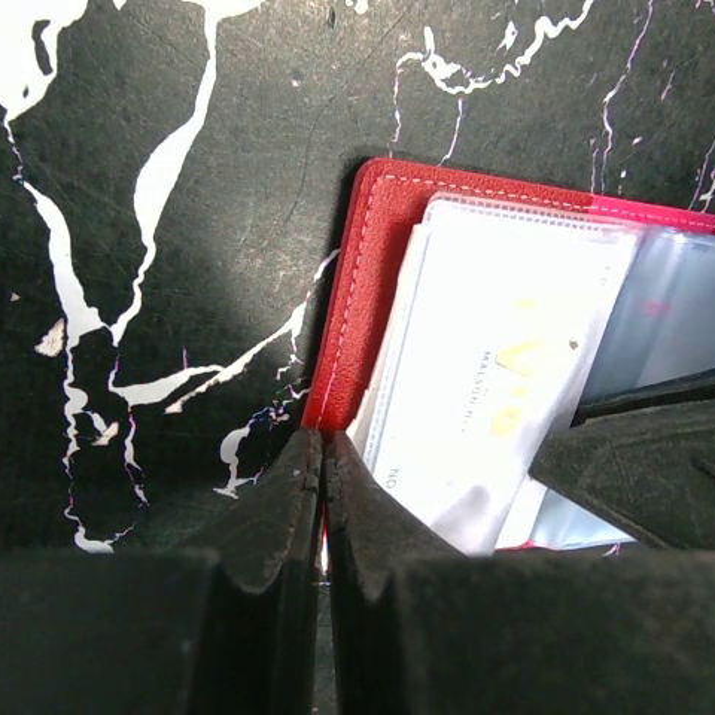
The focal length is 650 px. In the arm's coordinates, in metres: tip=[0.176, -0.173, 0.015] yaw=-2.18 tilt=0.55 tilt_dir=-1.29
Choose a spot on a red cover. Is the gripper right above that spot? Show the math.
Red cover: pixel (396, 185)
Spot straight below the gripper: (316, 434)
Offset right in the image ≈ 0.016 m
Offset up in the image ≈ 0.056 m
Image right, in the arm's axes = (cos(yaw), sin(yaw)) = (cos(-2.18), sin(-2.18)) = (-0.572, -0.820)
Image up, in the arm's axes = (-sin(yaw), cos(yaw)) = (0.820, -0.572)
Move = offset right · image right + offset up · image up = 0.016 · (-0.572, -0.820) + 0.056 · (0.820, -0.572) = (0.037, -0.045) m
Goal = tip + move = (0.176, -0.173) + (0.037, -0.045) = (0.213, -0.218) m
Length of the move = √(0.037² + (-0.045)²) = 0.058 m
Lined up (within 0.02 m)? 0.058 ≥ 0.02, so no
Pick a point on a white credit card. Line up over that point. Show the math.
White credit card: pixel (511, 274)
Spot straight below the gripper: (316, 434)
Offset right in the image ≈ 0.042 m
Offset up in the image ≈ 0.036 m
Image right, in the arm's axes = (cos(yaw), sin(yaw)) = (cos(-2.18), sin(-2.18)) = (-0.572, -0.820)
Image up, in the arm's axes = (-sin(yaw), cos(yaw)) = (0.820, -0.572)
Move = offset right · image right + offset up · image up = 0.042 · (-0.572, -0.820) + 0.036 · (0.820, -0.572) = (0.005, -0.055) m
Goal = tip + move = (0.176, -0.173) + (0.005, -0.055) = (0.181, -0.228) m
Length of the move = √(0.005² + (-0.055)²) = 0.055 m
Already lined up (within 0.02 m)? 0.055 ≥ 0.02, so no
